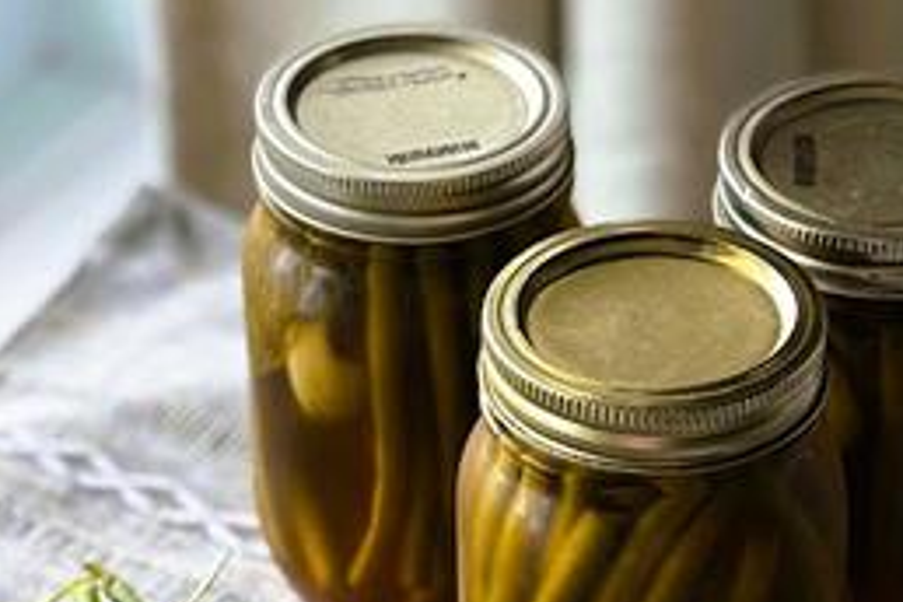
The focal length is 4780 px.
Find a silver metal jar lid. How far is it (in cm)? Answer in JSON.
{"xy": [649, 348], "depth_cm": 95.7}
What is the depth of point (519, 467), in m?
0.964
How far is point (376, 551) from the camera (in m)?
1.071
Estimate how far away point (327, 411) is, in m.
1.044
